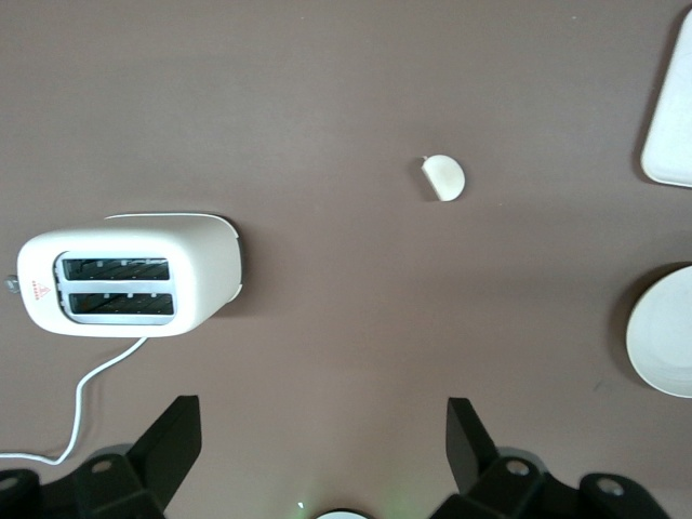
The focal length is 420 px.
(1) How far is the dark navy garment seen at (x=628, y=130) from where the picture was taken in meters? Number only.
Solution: no dark navy garment in view
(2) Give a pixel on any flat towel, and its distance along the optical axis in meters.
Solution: no flat towel visible
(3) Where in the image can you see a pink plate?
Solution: can't see any pink plate
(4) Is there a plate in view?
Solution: yep
